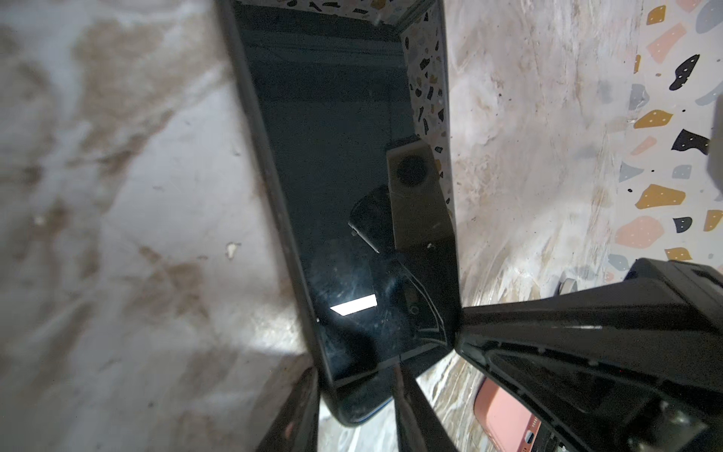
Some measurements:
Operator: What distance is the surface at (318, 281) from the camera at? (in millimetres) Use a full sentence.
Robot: From the lens, the surface at (318, 281) is about 91 millimetres away.
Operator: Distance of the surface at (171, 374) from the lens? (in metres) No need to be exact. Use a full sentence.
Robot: Measured from the camera, the surface at (171, 374) is 0.07 metres away.
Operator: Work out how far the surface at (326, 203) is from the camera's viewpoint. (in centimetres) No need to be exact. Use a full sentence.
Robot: Along the camera's viewing axis, the surface at (326, 203) is 9 centimetres out.
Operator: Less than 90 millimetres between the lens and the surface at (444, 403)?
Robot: no
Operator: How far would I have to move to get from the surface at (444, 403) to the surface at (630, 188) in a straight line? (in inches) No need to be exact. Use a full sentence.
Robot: The 3D distance between the surface at (444, 403) and the surface at (630, 188) comes to 22 inches.
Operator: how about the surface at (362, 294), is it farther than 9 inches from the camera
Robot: no
